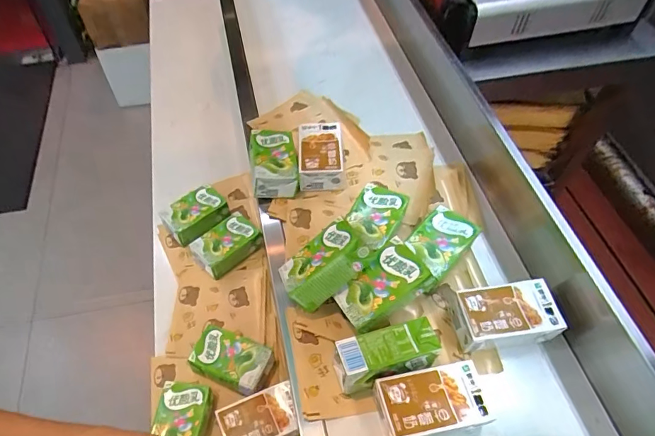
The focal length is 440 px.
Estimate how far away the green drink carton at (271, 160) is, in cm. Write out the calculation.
Opposite edges: (273, 130), (273, 199)
Physical span ≈ 10.6 cm
Span in the image = 199 - 130 = 69 px
Distance = focal length × physical span / span in the image = 440 × 10.6 / 69 = 67.6 cm
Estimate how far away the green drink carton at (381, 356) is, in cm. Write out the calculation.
Opposite edges: (336, 371), (439, 339)
Physical span ≈ 12.1 cm
Span in the image = √((439 - 336)² + (371 - 339)²) = 108 px
Distance = focal length × physical span / span in the image = 440 × 12.1 / 108 = 49.3 cm
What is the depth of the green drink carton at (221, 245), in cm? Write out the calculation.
Opposite edges: (199, 264), (254, 224)
Physical span ≈ 11.6 cm
Span in the image = √((254 - 199)² + (264 - 224)²) = 68 px
Distance = focal length × physical span / span in the image = 440 × 11.6 / 68 = 75.1 cm
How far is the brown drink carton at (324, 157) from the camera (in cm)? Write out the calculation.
Opposite edges: (321, 123), (321, 192)
Physical span ≈ 10.8 cm
Span in the image = 192 - 123 = 69 px
Distance = focal length × physical span / span in the image = 440 × 10.8 / 69 = 68.9 cm
